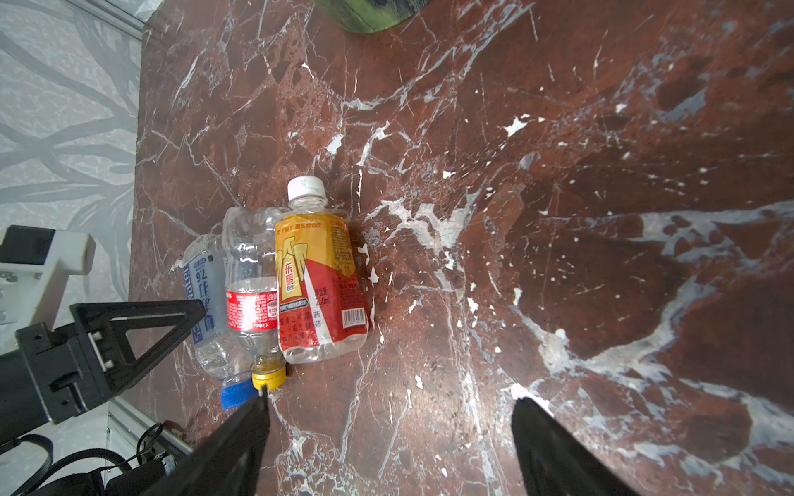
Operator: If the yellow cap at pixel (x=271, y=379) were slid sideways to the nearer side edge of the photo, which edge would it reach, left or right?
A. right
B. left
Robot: B
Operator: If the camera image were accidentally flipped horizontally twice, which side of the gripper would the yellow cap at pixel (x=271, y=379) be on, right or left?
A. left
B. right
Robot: A
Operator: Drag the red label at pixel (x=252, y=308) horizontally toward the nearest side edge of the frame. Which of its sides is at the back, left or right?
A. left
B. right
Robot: B
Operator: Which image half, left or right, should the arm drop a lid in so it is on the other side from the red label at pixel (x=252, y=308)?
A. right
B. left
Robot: A
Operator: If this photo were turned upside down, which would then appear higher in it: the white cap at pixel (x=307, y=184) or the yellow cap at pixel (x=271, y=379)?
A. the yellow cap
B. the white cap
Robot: A
